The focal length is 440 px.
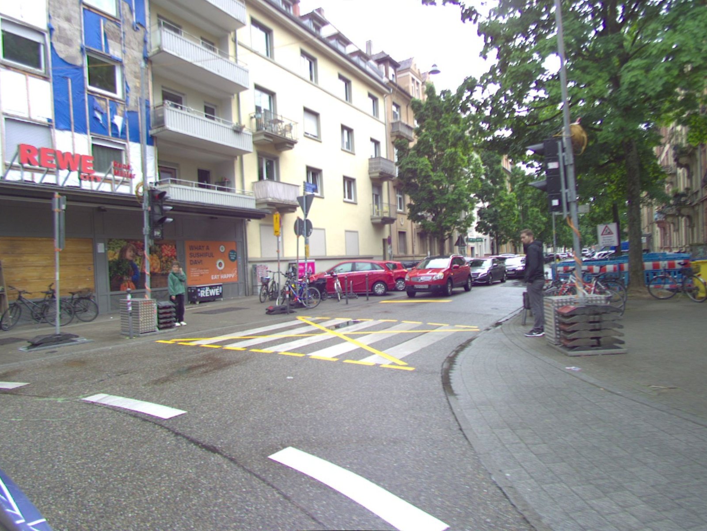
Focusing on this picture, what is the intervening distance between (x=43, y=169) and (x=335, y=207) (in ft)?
53.2

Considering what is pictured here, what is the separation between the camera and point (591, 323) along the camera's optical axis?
6.34m

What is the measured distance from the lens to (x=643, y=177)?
571 inches

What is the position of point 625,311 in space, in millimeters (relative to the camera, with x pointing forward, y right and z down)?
(6204, 3815, 620)

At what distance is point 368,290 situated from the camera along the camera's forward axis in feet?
62.4

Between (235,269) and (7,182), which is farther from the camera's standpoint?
(235,269)

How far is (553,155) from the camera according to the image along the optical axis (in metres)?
6.74

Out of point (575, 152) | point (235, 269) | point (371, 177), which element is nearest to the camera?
point (575, 152)

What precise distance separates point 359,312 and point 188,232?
8.22 metres

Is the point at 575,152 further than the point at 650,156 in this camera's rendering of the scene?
No

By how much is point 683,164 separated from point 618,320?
34.3m

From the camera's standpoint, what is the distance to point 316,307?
46.7ft

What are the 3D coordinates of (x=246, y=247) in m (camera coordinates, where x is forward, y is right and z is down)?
(20.24, -4.90, -0.79)

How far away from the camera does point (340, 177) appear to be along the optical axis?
91.2 feet

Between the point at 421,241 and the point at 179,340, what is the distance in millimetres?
32228

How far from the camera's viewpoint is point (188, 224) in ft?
57.4

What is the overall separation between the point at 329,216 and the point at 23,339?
18.2 metres

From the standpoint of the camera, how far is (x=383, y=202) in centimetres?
3309

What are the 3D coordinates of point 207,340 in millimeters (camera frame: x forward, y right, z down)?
(9298, -3093, 1525)

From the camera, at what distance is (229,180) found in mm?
20074

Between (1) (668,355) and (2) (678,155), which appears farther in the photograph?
(2) (678,155)

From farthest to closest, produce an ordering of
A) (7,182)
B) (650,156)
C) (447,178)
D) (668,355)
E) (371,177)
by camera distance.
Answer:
1. (371,177)
2. (447,178)
3. (650,156)
4. (7,182)
5. (668,355)

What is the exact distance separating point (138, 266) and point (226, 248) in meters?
4.27
